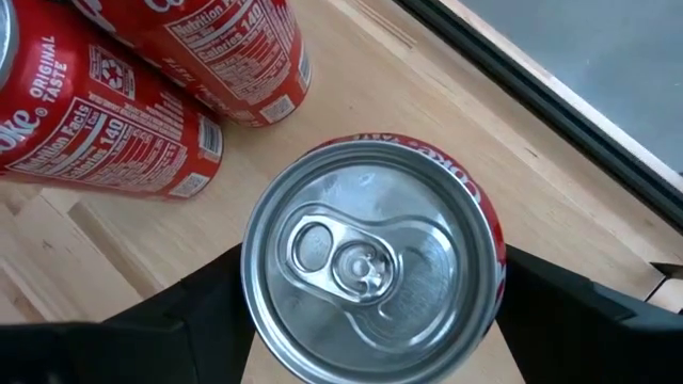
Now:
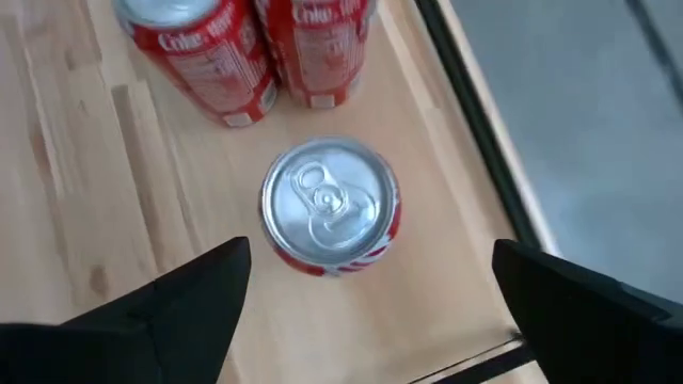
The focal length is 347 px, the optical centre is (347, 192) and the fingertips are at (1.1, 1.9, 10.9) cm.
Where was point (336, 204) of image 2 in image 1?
[378, 272]
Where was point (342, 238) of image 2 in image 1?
[420, 321]
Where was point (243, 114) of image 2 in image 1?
[191, 176]
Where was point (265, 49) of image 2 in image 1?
[164, 81]
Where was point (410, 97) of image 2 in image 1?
[379, 46]
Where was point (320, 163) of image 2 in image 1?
[314, 214]
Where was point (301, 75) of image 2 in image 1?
[227, 90]
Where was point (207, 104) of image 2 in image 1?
[132, 191]
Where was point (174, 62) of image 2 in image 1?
[23, 169]
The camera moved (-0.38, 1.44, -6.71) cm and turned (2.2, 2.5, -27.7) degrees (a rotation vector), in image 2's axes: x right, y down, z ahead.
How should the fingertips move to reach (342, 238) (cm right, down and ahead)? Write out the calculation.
In image 1: (420, 321)
Lens distortion: small
With the camera's turn undone = (420, 321) rotated by (-2.2, -2.5, 27.7) degrees = (334, 351)
Disparity in y = 351 − 238 = 113 px
Pixels from centre = 351 − 192 = 159 px
Depth = (focal length × move down − pixels from centre × move ahead) ÷ disparity = (347 × 1.44 − 159 × (-6.71)) ÷ 113 = (499.68 − (-1066.89)) ÷ 113 = 1566.57 ÷ 113 = 13.9 cm
Right of the camera = (x − centre x) × depth ÷ focal length = (342 − 347) × 13.9 ÷ 347 = -0.2 cm
Down from the camera = (y − centre y) × depth ÷ focal length = (238 − 192) × 13.9 ÷ 347 = 1.8 cm
From the fingertips = (right, down, depth) − fingertips = (-0.2, 1.8, 13.9) − (1.1, 1.9, 10.9) = (-1.3, -0.1, 3.0) cm
Between the fingers? no
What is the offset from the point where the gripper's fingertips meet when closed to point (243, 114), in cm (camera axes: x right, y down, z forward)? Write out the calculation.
In image 1: (191, 176)
Lens distortion: small
With the camera's turn undone = (191, 176) rotated by (-2.2, -2.5, 27.7) degrees = (197, 113)
Disparity in x = 197 − 243 = -46 px
Pixels from centre = 197 − 347 = -150 px
Depth = (focal length × move right − pixels from centre × move ahead) ÷ disparity = (347 × (-0.38) − (-150) × (-6.71)) ÷ (-46) = (-131.86 − 1006.5) ÷ (-46) = -1138.36 ÷ (-46) = 24.7 cm
Right of the camera = (x − centre x) × depth ÷ focal length = (243 − 347) × 24.7 ÷ 347 = -7.4 cm
Down from the camera = (y − centre y) × depth ÷ focal length = (114 − 192) × 24.7 ÷ 347 = -5.6 cm
From the fingertips = (right, down, depth) − fingertips = (-7.4, -5.6, 24.7) − (1.1, 1.9, 10.9) = (-8.5, -7.5, 13.8) cm
Between the fingers? no
